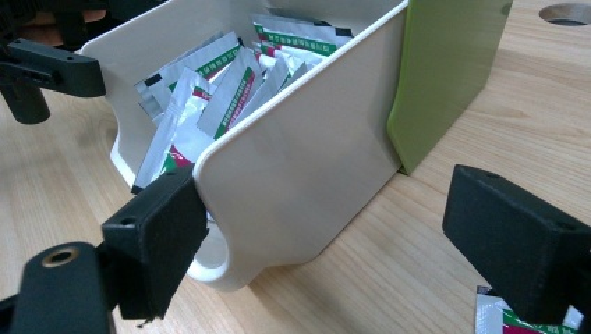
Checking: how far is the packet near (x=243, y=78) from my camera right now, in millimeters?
around 185 mm
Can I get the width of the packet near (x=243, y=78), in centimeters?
around 1.8 cm
